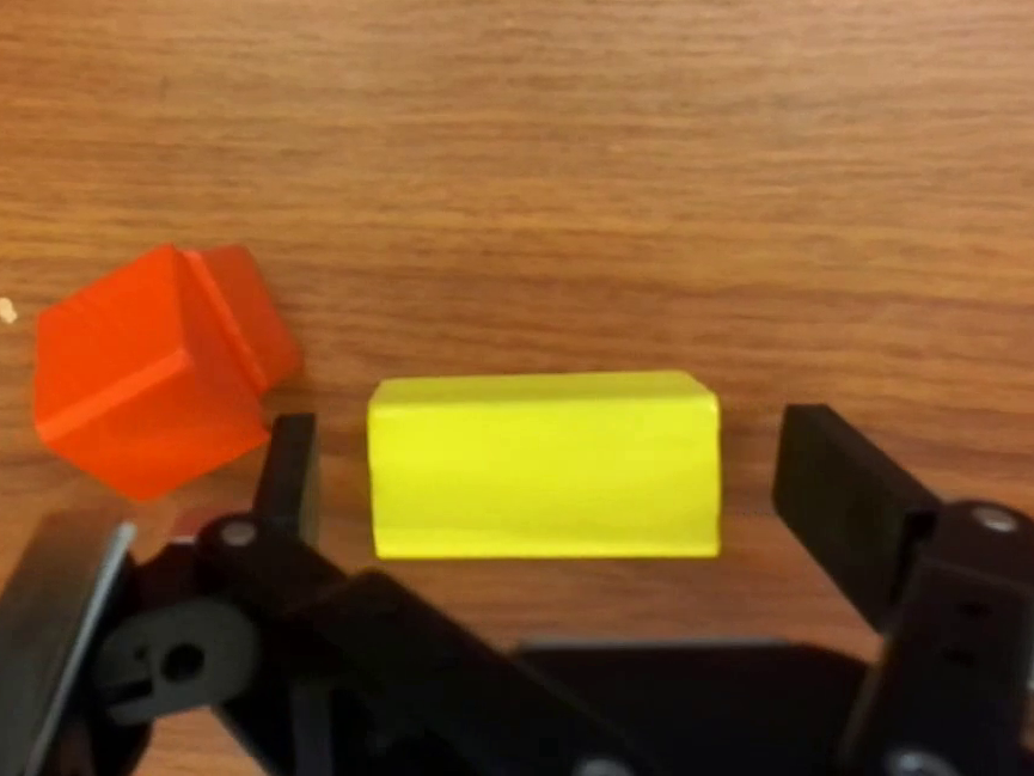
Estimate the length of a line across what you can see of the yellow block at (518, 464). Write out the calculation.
True span ≈ 6.1 cm
Edge pixels: (370, 465), (719, 463)
Span in pixels = √((719 - 370)² + (465 - 463)²) = 349 px
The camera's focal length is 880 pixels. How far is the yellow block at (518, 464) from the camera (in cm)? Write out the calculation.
Depth = focal length × true span / span in pixels = 880 × 6.1 / 349 = 15.4 cm
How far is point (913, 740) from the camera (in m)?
0.072
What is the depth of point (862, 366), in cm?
17.5
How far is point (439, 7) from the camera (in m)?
0.175
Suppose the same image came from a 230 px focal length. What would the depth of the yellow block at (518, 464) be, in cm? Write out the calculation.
Depth = focal length × true span / span in pixels = 230 × 6.1 / 349 = 4.0 cm
